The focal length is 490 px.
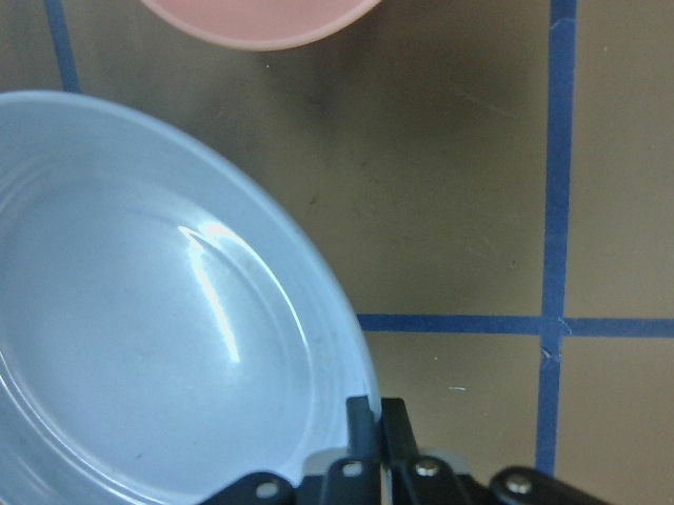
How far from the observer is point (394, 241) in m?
0.241

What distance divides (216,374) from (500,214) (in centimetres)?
14.8

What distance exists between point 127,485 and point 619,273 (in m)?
0.245

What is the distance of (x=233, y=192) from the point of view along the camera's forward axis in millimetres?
191

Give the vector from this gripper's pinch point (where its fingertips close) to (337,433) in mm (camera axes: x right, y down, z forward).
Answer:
(-12, 15, 37)

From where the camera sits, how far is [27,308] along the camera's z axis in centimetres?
20.7

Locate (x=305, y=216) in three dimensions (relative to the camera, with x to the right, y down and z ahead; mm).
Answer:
(-17, -18, 248)

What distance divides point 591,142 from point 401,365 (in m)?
0.141

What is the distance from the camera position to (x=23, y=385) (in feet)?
0.708

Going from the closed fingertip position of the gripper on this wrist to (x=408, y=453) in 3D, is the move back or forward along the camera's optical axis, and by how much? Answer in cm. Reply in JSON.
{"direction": "back", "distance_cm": 3.8}

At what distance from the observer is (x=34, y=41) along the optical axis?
0.831 feet

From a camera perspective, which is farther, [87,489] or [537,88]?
[87,489]

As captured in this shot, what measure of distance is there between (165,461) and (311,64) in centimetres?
19.2

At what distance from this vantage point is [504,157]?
21.8 centimetres

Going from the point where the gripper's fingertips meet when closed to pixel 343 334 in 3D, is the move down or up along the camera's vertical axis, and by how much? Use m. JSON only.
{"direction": "up", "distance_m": 0.025}

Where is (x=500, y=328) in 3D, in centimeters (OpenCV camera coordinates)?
(8.0, 3.8, 24.2)

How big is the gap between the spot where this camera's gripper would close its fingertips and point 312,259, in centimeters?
6.8

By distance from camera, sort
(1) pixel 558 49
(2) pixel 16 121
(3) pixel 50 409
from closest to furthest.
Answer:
1. (2) pixel 16 121
2. (1) pixel 558 49
3. (3) pixel 50 409

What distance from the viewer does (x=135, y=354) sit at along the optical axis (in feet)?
0.704

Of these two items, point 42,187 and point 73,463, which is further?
point 73,463

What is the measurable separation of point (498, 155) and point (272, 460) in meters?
0.168

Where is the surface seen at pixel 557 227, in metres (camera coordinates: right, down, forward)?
(0.099, -0.011, 0.222)

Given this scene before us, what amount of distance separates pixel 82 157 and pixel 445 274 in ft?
0.545

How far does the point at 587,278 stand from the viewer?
22.5 cm

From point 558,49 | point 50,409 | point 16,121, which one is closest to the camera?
point 16,121

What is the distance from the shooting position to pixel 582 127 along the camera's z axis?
20.7cm
